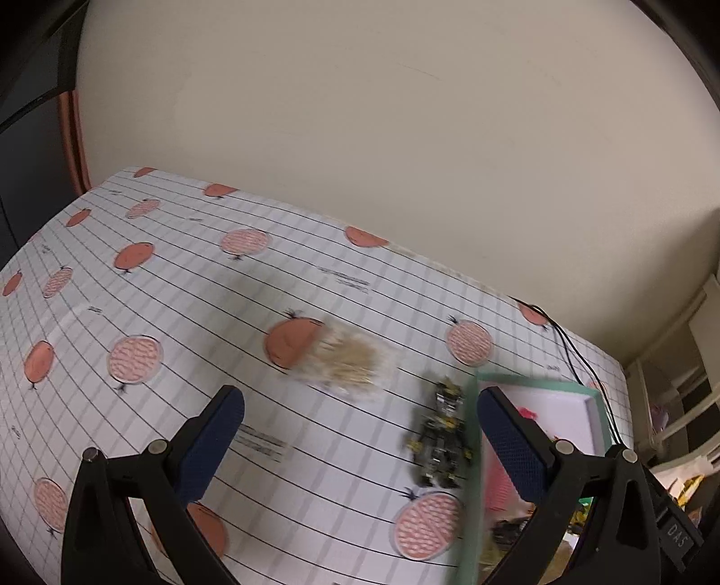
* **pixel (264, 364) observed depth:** 10 in
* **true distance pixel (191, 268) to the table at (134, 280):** 3 in
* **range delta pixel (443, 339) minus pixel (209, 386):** 4 in
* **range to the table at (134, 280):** 11 in
